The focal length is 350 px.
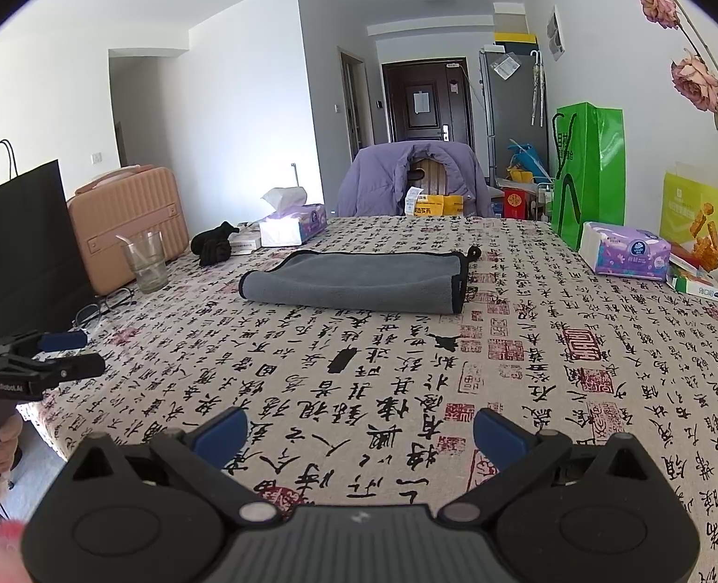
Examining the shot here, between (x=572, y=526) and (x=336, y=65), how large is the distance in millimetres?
3859

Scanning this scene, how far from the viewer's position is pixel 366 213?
48.31 inches

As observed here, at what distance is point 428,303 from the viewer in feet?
1.205

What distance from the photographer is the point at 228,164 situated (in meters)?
3.145

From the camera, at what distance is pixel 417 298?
371 mm

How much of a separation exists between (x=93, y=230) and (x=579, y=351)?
0.808 m

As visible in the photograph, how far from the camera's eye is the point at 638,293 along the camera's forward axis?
1.187 feet

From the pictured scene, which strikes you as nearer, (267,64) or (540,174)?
(540,174)

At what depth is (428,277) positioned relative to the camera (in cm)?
43.4

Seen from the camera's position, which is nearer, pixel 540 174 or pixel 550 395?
pixel 550 395

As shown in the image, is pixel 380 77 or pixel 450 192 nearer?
pixel 450 192

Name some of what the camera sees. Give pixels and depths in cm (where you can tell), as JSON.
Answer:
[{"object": "black bag", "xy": [32, 244]}, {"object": "tissue box", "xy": [293, 223], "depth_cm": 67.5}, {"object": "green bag", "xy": [589, 174], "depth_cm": 46.0}]

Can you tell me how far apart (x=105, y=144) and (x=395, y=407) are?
317.8 cm

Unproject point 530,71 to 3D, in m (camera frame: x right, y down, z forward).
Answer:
(1.445, -1.948, 2.275)

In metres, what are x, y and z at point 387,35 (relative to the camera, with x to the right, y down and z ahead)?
(0.378, -3.572, 3.832)

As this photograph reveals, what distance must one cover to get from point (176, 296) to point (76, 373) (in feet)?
1.179

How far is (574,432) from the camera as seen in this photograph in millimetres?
195

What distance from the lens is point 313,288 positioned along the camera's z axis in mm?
418
